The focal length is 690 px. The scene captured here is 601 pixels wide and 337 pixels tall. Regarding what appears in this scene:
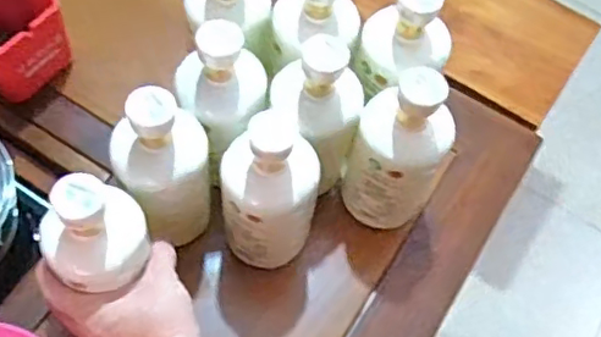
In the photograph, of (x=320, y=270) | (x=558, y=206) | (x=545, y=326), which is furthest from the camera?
(x=558, y=206)

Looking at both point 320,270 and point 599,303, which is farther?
point 599,303

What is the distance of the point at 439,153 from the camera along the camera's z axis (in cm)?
58.5

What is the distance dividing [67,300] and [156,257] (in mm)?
78

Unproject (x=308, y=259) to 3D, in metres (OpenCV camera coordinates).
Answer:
(0.008, 0.090, 0.685)

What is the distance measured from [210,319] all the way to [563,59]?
2.971 feet

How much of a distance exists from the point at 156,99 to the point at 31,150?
265mm

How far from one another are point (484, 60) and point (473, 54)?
2.3 cm

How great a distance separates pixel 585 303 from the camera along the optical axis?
1551mm

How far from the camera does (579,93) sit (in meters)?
1.751

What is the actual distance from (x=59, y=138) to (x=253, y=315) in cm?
28.2

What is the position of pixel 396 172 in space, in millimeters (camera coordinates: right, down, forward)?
(82, 4, 599)

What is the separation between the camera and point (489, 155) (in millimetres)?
775

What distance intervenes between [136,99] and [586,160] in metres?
1.426

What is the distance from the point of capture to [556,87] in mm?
1271

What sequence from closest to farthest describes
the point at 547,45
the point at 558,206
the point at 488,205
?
the point at 488,205, the point at 547,45, the point at 558,206

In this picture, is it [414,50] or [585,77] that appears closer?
[414,50]

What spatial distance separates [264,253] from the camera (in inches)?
24.78

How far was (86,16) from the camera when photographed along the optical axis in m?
0.796

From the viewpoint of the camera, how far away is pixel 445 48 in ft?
2.121

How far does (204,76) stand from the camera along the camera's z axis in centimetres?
59.4

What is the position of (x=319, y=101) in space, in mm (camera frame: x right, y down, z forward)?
(16, -57, 595)
